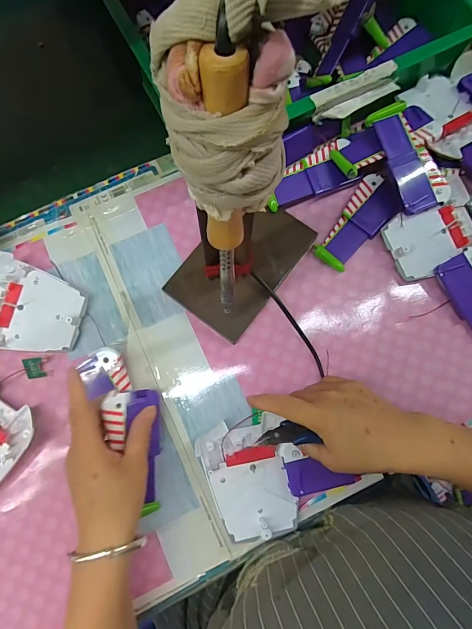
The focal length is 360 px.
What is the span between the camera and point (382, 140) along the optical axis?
39.4 cm

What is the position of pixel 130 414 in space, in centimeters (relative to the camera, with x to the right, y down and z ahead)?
(-10.1, 9.5, 34.2)

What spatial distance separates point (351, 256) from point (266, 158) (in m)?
0.27

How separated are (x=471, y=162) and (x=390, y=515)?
0.39 m

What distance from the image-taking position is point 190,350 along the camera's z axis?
397 mm

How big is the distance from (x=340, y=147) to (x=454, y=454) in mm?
334

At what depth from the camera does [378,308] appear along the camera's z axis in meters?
0.40

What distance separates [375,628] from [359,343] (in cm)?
24.4

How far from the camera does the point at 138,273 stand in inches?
16.31

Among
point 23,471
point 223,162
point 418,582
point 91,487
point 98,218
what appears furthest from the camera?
point 98,218

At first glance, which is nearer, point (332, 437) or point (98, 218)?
point (332, 437)

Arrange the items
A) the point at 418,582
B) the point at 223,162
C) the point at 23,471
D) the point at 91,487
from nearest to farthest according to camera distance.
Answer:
1. the point at 223,162
2. the point at 418,582
3. the point at 91,487
4. the point at 23,471

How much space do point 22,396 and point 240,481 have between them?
245mm

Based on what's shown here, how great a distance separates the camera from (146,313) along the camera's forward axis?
1.320ft

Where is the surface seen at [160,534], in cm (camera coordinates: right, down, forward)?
(-7.5, 21.8, 35.7)

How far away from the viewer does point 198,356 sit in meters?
0.40

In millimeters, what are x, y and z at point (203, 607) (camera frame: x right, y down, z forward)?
(-35, 316, 388)

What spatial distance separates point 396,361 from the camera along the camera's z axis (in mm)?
387

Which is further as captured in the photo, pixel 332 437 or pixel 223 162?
pixel 332 437

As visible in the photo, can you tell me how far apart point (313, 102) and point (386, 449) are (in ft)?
1.10

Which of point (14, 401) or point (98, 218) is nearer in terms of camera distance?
point (14, 401)

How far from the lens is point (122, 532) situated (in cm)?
29.0

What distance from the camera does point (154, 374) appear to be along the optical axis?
387mm
